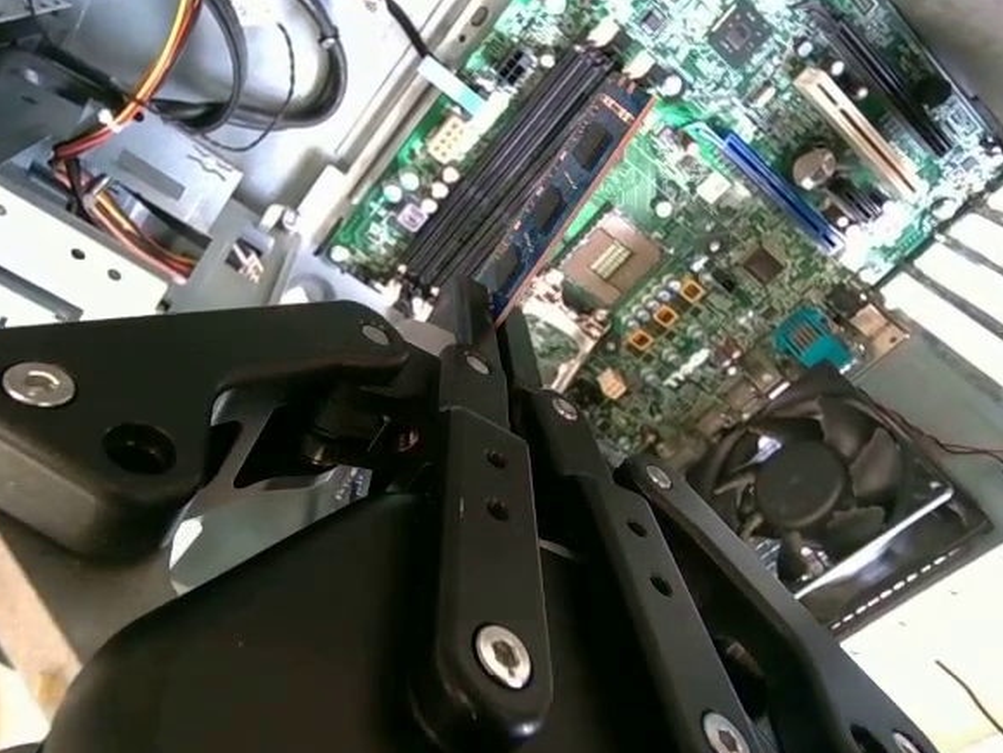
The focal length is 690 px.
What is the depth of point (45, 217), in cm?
17.4
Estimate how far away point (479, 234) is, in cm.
33.2
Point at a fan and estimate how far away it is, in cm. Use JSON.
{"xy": [817, 482], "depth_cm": 30.0}
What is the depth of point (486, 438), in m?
0.094
